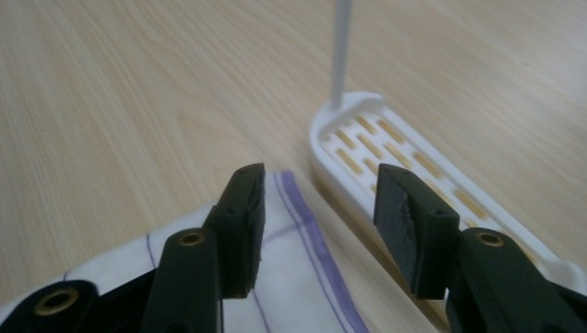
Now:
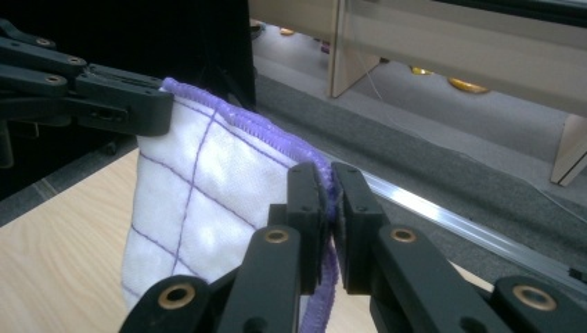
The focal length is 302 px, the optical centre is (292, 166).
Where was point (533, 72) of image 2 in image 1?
out of view
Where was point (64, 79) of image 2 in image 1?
moved
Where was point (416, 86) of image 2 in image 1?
out of view
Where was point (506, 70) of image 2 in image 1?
out of view
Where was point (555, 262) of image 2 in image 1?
out of view
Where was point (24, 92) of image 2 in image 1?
moved
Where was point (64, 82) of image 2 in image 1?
moved
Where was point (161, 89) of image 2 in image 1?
moved
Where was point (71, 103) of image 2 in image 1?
moved
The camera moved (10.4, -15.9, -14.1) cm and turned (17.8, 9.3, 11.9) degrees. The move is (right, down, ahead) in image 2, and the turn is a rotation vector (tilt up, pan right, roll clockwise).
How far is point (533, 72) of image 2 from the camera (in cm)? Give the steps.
Same point in image 1: out of view, so can't triangulate
Depth ≈ 113.9 cm
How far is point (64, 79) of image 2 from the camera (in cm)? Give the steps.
Same point in image 1: it moved, so can't triangulate
Depth ≈ 14.6 cm
